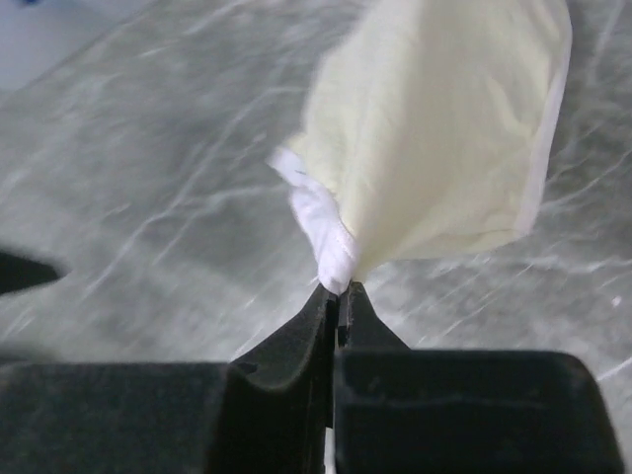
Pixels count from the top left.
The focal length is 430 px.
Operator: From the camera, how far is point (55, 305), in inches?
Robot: 16.9
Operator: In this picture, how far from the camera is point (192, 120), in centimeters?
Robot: 34.8
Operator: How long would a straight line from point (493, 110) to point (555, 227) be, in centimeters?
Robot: 8.2
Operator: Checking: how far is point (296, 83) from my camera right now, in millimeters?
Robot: 309
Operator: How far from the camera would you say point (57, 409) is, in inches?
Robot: 1.3
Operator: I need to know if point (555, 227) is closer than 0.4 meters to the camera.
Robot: yes
